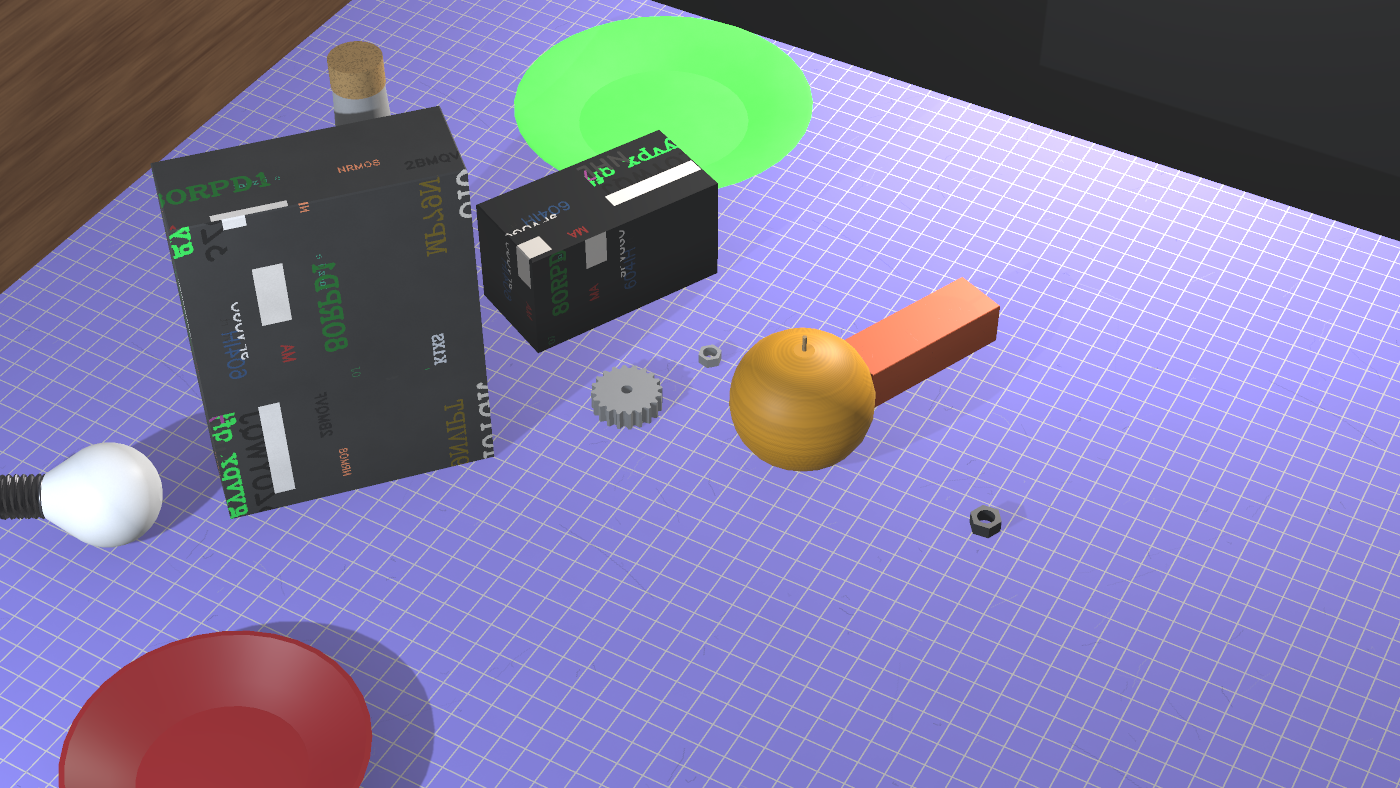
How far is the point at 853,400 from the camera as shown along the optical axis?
4.112 ft

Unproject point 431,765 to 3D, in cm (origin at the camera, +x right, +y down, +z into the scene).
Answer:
(-13.8, 19.1, 114.6)

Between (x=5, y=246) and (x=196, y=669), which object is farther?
(x=5, y=246)

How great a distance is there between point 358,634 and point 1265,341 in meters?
0.583

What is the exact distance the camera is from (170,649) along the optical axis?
1.171 metres

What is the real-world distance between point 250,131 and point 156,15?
0.506 feet

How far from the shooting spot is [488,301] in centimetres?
140.5

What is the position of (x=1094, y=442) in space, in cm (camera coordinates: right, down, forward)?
(23.3, 2.9, 131.4)

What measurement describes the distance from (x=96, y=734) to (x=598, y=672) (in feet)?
0.855

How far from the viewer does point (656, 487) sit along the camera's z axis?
128.8 centimetres

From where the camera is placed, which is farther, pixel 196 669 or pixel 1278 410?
pixel 1278 410

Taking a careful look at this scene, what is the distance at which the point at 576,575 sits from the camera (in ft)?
4.067

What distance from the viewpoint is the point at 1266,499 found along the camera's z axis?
128.0 centimetres

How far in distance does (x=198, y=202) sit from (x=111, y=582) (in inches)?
9.27

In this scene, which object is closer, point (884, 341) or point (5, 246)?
point (884, 341)

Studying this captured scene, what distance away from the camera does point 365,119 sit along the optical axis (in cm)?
121.1

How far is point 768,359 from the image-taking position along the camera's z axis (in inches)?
49.53
